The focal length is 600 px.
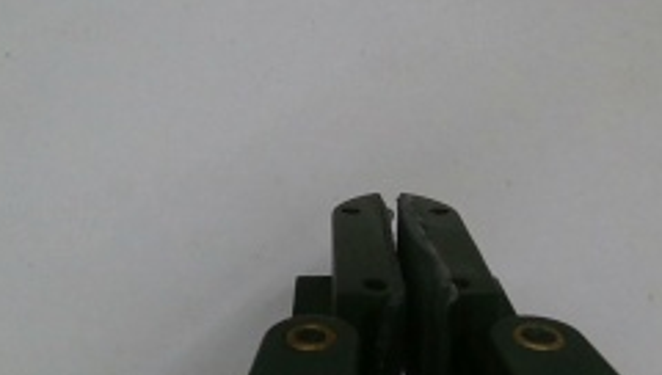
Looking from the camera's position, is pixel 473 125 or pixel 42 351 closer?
pixel 42 351

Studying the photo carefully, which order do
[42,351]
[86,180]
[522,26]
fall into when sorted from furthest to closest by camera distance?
[522,26] → [86,180] → [42,351]

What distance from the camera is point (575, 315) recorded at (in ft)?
0.473

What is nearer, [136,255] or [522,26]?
[136,255]

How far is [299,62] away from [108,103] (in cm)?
5.8

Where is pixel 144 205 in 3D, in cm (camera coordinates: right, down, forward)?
(-5.0, 0.5, 16.3)

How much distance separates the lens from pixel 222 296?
0.149 meters

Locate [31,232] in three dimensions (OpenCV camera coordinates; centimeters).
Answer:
(-7.9, 1.2, 16.0)

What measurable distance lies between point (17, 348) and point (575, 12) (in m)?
0.188

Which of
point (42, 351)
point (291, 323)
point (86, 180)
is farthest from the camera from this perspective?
point (86, 180)

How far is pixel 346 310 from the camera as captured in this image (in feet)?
0.268

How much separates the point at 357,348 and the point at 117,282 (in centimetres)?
9.8

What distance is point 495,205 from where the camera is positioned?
0.526ft

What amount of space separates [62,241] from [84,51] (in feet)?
0.215

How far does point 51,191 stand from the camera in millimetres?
166

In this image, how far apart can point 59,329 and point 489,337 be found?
115mm

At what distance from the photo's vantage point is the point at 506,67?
0.605 feet

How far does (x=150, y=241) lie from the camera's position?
0.158m

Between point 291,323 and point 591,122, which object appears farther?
point 591,122

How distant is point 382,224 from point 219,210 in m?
0.069

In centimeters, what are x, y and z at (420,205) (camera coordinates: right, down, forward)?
(1.6, 0.3, 11.0)

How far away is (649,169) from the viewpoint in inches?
6.47

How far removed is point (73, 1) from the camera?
20.3 centimetres
